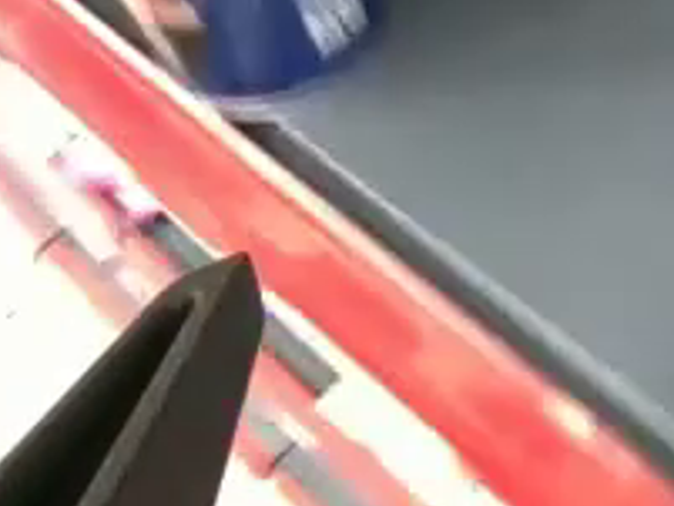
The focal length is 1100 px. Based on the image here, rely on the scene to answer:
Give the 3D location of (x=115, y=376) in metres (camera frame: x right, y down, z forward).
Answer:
(-0.019, 0.012, 0.106)

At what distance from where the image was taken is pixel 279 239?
0.29 m

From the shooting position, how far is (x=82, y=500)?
91 mm

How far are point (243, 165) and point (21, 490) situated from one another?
0.21m

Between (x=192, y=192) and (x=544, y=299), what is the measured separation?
11.9 centimetres

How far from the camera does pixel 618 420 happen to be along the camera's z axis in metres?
0.22

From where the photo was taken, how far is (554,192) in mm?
257

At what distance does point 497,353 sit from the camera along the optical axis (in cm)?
24.2

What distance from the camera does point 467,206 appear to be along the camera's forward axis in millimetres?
261

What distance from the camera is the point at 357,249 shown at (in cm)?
27.0

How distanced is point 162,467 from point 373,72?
0.674 feet

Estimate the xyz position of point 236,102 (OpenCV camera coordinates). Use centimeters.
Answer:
(-2.4, -3.7, 29.5)

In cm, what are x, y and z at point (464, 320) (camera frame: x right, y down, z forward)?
(2.9, 1.5, 24.8)

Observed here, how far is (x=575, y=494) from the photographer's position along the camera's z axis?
0.764 feet

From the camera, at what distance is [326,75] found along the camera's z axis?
0.944 ft
